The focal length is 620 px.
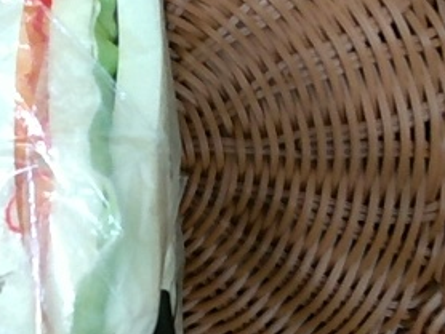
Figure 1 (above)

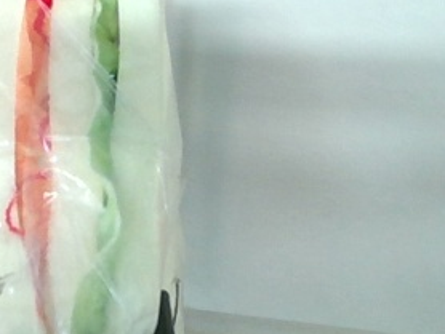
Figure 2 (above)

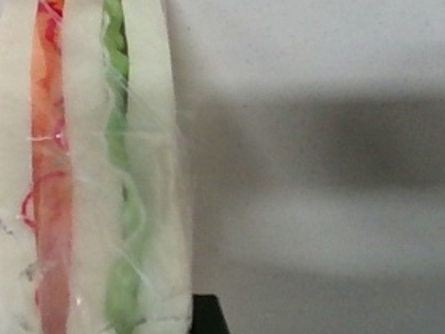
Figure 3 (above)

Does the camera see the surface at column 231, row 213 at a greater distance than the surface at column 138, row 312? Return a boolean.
true
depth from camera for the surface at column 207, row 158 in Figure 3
0.198 m
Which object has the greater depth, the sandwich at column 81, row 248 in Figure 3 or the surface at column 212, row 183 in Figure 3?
the surface at column 212, row 183 in Figure 3
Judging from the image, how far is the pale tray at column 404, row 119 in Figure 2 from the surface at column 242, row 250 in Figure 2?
0.108 m
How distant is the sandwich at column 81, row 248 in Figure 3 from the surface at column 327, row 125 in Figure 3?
0.091 m
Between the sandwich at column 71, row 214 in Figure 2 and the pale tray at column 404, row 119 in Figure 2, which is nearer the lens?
the sandwich
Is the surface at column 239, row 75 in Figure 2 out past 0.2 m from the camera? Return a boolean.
true
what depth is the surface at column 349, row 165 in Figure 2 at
0.333 m
